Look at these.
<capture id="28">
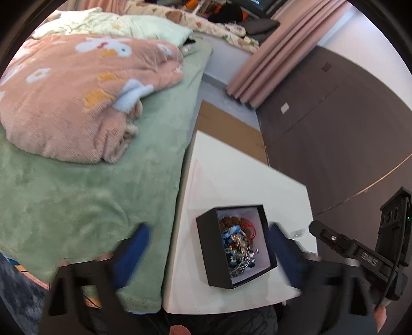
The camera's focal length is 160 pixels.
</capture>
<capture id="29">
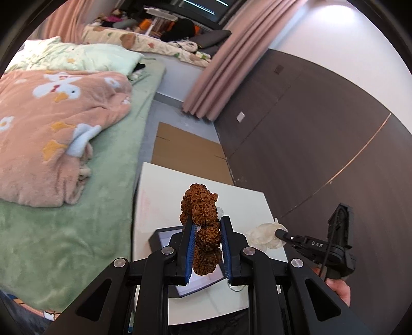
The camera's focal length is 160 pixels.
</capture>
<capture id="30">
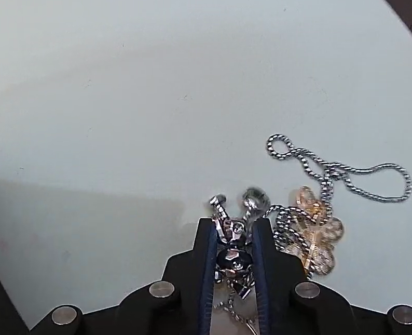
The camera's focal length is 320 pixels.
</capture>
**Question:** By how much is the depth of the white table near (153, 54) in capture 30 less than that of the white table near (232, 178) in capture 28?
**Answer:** 178 millimeters

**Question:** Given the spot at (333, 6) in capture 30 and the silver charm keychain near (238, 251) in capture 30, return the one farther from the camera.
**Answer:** the spot at (333, 6) in capture 30

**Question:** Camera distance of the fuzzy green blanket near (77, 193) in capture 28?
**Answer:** 174 millimeters

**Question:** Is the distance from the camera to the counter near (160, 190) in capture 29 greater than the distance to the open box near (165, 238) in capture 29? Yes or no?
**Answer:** yes

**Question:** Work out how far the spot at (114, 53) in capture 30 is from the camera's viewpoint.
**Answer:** 160 millimeters

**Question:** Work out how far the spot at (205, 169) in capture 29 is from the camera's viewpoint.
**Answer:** 1236 millimeters

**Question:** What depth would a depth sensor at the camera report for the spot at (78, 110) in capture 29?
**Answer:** 265 millimeters

